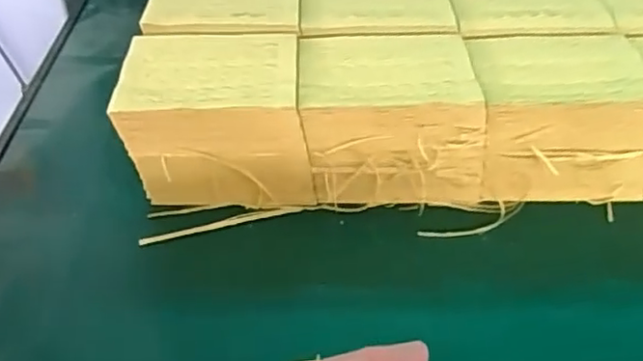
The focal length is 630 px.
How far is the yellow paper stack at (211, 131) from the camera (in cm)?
61.0
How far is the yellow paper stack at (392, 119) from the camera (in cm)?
62.0
